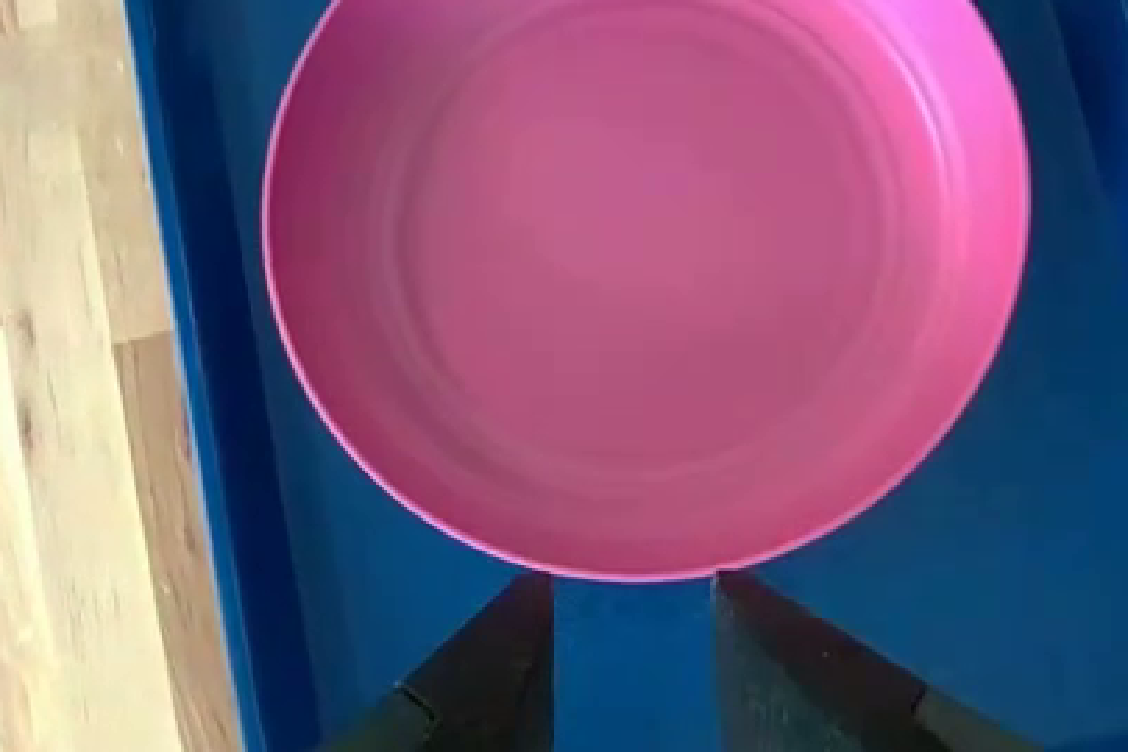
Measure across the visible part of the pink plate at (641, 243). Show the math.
Real size ≈ 25.3 cm
Edges: (265, 265), (1020, 265)
Apparent size = 1020 - 265 = 755 px
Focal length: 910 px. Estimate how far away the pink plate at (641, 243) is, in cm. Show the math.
Depth = focal length × real size / apparent size = 910 × 25.3 / 755 = 30.5 cm
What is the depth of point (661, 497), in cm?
31.6
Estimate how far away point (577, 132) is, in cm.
34.1
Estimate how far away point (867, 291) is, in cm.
32.5
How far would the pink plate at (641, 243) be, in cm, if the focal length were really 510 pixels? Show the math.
Depth = focal length × real size / apparent size = 510 × 25.3 / 755 = 17.1 cm
